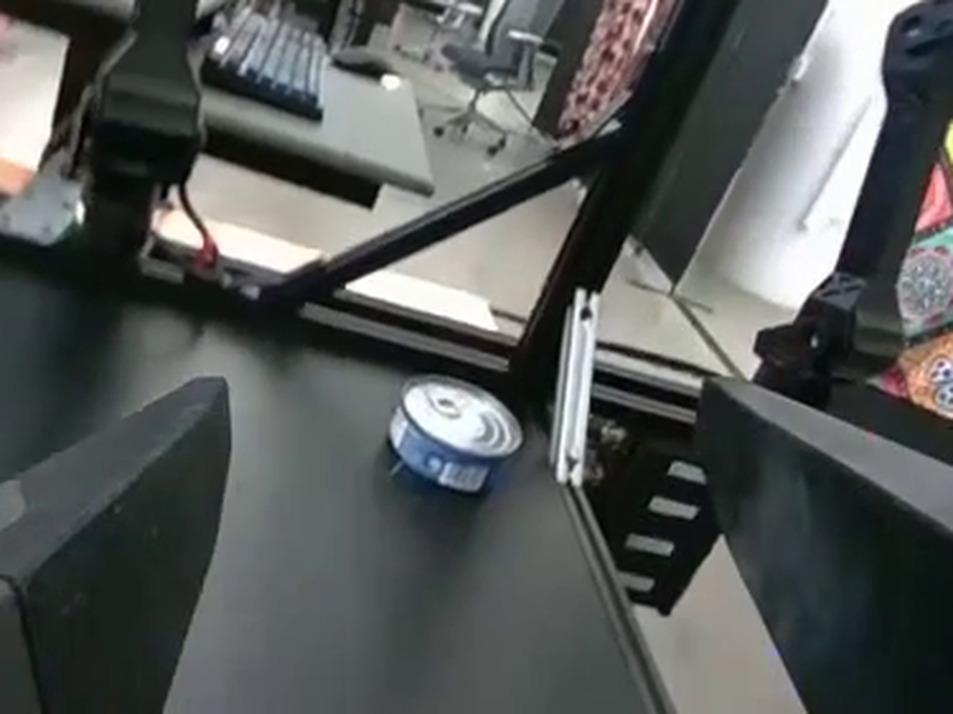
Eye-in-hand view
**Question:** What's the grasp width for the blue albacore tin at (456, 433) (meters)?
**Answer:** roughly 0.077 m

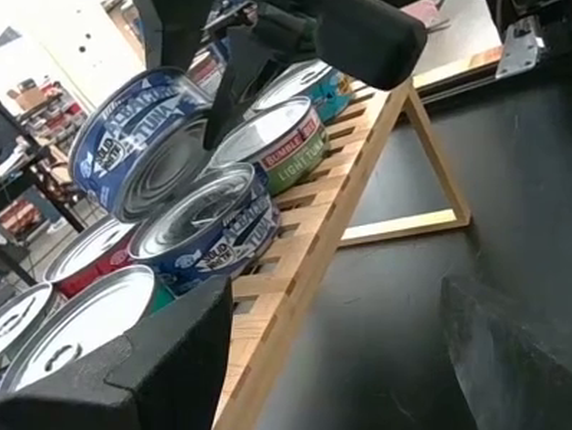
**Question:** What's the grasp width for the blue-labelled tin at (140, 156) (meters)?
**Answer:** roughly 0.075 m

